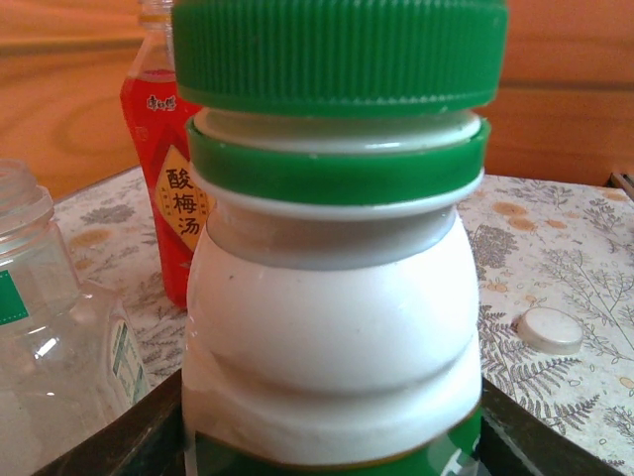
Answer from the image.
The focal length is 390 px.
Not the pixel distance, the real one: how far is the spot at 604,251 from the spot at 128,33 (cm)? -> About 73.1 cm.
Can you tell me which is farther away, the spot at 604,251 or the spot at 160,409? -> The spot at 604,251 is the more distant one.
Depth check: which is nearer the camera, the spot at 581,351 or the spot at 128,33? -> The spot at 581,351 sits closer.
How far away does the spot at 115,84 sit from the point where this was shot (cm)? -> It's 61.8 cm away.
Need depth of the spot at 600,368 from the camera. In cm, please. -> That's 25.3 cm.
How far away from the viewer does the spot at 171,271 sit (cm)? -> 29.0 cm.
